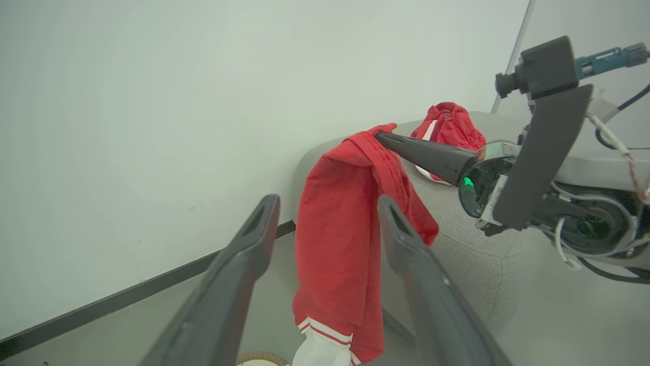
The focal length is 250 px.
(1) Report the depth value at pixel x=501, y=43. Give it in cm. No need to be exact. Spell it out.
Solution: one hundred twenty-six centimetres
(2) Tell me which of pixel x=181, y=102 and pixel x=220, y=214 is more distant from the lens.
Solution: pixel x=220, y=214
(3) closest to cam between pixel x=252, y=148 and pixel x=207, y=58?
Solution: pixel x=207, y=58
